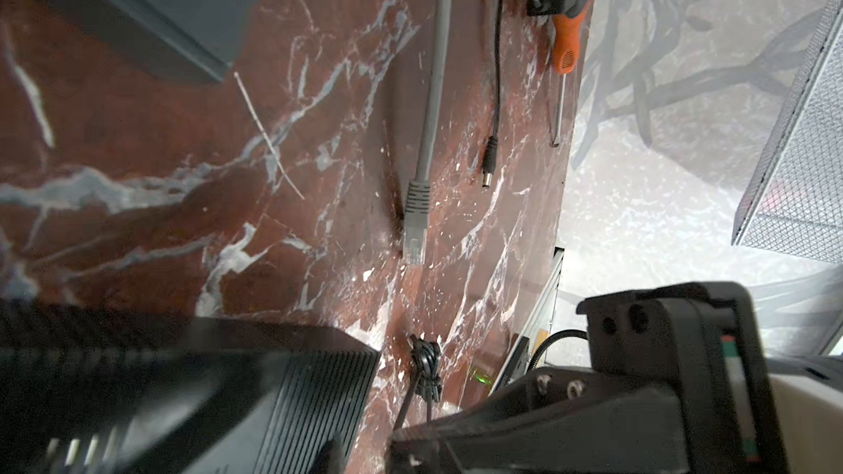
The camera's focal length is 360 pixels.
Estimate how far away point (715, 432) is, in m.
0.093
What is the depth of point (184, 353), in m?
0.079
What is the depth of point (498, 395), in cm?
14.1
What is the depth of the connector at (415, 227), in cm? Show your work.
True size ≈ 4.2 cm
Opposite edges: (414, 264), (418, 181)
Apparent size = √((418 - 414)² + (264 - 181)²) = 83 px
Distance = focal length × true size / apparent size = 360 × 4.2 / 83 = 18.2 cm
